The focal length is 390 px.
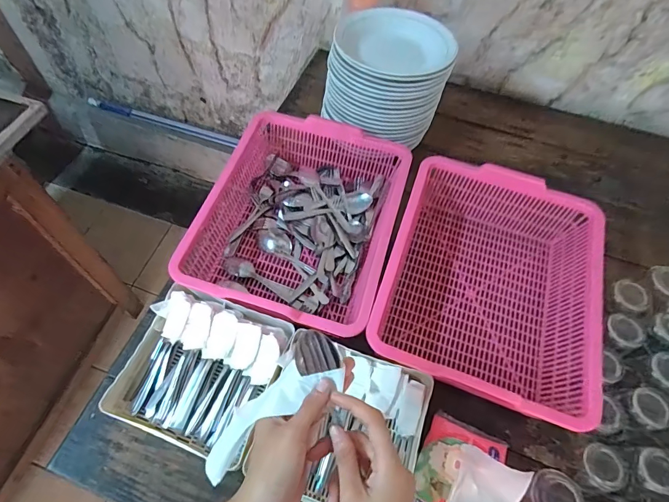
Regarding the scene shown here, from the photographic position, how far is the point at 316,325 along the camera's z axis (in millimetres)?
559

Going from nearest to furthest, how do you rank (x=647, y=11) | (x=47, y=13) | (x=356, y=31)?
1. (x=356, y=31)
2. (x=647, y=11)
3. (x=47, y=13)

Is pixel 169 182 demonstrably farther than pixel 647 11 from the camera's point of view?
Yes

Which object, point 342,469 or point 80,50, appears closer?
point 342,469

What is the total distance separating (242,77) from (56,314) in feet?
3.180

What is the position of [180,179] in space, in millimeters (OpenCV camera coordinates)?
(-729, -337, 1806)

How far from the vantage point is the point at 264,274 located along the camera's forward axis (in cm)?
70.5

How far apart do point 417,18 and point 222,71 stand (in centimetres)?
87.5

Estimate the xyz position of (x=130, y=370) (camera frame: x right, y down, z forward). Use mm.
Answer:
(-307, 179, 568)

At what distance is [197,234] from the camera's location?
0.635 m

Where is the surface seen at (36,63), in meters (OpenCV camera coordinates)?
(-1.326, -0.836, 1.651)

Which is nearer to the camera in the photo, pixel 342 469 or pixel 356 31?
pixel 342 469

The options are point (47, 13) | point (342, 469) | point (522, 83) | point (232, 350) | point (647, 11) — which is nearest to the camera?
point (342, 469)

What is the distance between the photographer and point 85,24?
145.1 cm

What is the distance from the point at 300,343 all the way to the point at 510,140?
0.902m

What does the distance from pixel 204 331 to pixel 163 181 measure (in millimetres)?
1422

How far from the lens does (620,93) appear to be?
99.7cm

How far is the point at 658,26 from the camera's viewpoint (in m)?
0.857

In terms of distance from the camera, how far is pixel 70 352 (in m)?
1.057

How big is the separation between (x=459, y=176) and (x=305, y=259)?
31.7 cm

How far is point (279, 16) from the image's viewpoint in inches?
44.74

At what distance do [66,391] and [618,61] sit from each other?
165.5 cm

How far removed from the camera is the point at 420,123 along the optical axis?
828 millimetres
